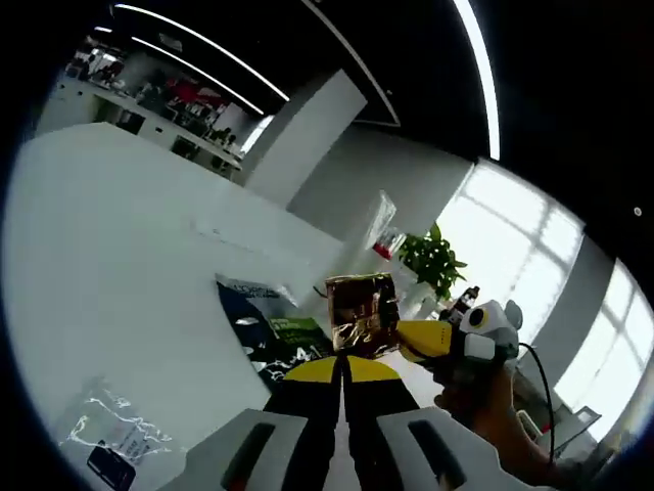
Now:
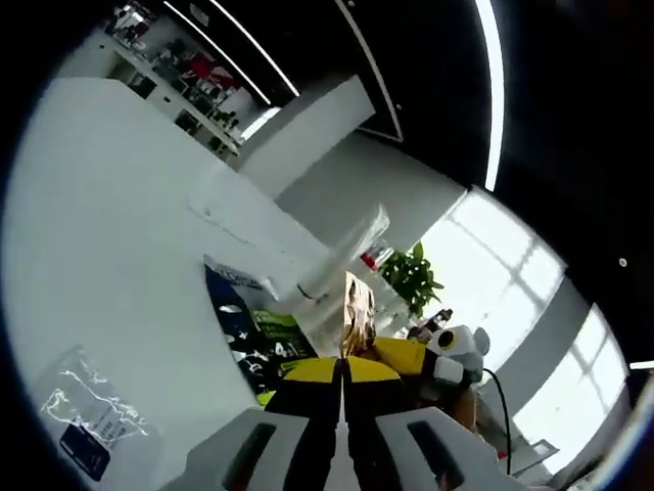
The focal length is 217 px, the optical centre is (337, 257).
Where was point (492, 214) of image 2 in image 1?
[502, 183]
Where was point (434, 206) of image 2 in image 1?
[445, 184]
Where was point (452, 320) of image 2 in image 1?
[480, 297]
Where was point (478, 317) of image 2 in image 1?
[506, 290]
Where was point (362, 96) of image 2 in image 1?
[352, 90]
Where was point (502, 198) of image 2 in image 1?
[509, 166]
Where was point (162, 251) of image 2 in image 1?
[192, 298]
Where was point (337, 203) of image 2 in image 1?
[348, 198]
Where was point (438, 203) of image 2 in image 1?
[448, 181]
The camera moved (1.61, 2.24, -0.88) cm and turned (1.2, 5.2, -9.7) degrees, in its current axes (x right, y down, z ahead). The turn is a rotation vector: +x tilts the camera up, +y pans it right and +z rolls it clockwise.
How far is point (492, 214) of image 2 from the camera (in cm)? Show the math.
Same point in image 1: (502, 183)
Lens distortion: too large to triangulate
Depth by eye ≈ 212.9 cm
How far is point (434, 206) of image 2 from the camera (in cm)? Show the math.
Same point in image 1: (445, 184)
Lens distortion: too large to triangulate
Depth by eye ≈ 241.2 cm
